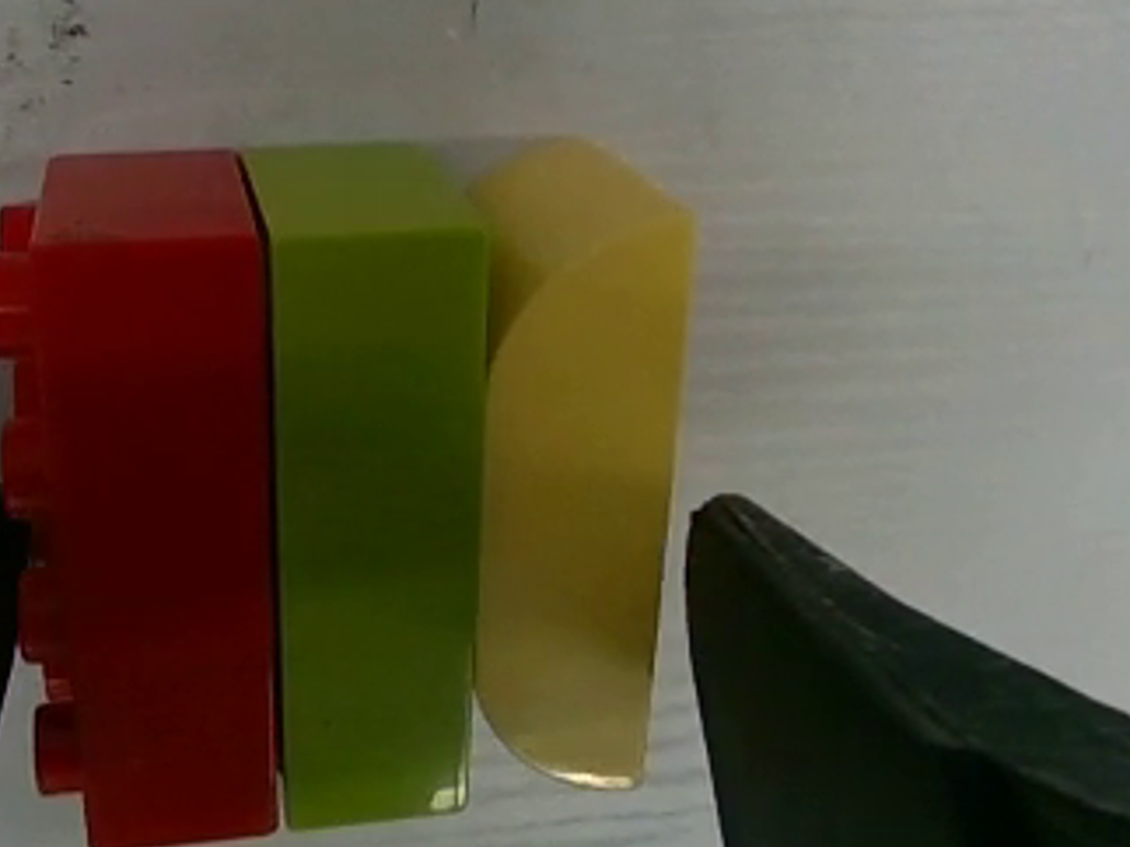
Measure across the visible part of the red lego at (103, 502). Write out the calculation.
True span: about 2.3 cm
Edges: (9, 505), (272, 498)
Span in the image = sqrt((272 - 9)^2 + (505 - 498)^2) = 263 px
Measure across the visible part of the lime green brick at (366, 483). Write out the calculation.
True span: about 1.9 cm
Edges: (278, 489), (481, 476)
Span in the image = sqrt((481 - 278)^2 + (489 - 476)^2) = 203 px
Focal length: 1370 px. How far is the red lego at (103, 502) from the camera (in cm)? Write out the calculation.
Depth = focal length * true span / span in the image = 1370 * 2.3 / 263 = 12.0 cm
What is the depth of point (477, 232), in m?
0.118
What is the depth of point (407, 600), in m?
0.130
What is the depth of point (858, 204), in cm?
15.9
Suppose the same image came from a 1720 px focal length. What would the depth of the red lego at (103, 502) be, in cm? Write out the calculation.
Depth = focal length * true span / span in the image = 1720 * 2.3 / 263 = 15.0 cm
